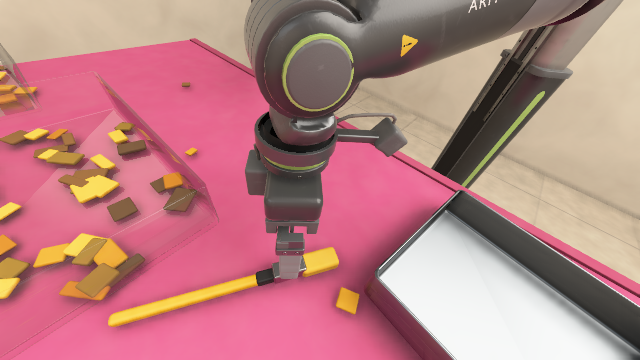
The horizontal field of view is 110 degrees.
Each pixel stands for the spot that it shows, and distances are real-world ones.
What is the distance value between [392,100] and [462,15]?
2418 mm

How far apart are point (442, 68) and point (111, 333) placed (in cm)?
236.2

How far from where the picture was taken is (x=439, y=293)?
0.316m

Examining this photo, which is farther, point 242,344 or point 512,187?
point 512,187

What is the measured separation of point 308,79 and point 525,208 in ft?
6.527

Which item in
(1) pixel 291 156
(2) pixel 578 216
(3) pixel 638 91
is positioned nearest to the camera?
(1) pixel 291 156

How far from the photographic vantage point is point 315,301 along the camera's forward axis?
11.61 inches

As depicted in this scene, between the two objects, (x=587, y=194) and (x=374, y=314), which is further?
(x=587, y=194)

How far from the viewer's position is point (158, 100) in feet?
1.902

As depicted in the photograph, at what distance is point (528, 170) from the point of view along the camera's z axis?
5.967ft

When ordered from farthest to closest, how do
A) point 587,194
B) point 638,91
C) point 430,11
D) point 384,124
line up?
point 587,194 → point 638,91 → point 384,124 → point 430,11

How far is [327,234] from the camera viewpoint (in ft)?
1.198

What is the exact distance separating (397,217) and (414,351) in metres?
0.195

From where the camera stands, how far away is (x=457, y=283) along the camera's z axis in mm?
329

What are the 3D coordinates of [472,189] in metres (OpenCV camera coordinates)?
(1.080, 0.067, 1.589)

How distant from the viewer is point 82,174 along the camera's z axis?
0.376m

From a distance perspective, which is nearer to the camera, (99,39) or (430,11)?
(430,11)

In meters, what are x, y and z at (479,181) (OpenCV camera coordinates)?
(1.179, 0.011, 1.657)

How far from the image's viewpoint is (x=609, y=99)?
4.568 feet

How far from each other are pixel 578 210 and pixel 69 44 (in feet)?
11.927

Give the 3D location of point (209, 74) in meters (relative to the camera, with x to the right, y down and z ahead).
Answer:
(-0.352, -0.336, 0.714)

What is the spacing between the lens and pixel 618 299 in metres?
0.287

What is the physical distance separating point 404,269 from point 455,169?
0.653m
